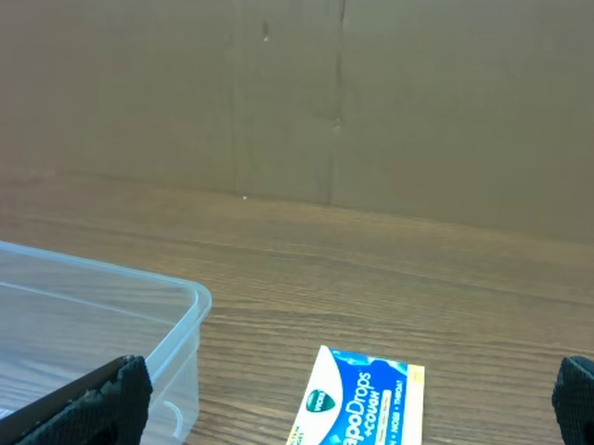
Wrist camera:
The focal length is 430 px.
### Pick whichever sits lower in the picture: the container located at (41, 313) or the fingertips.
the fingertips

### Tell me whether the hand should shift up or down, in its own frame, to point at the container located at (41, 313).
down

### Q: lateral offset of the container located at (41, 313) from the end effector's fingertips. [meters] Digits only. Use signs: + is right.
-0.227

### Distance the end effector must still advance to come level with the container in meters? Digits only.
0.184

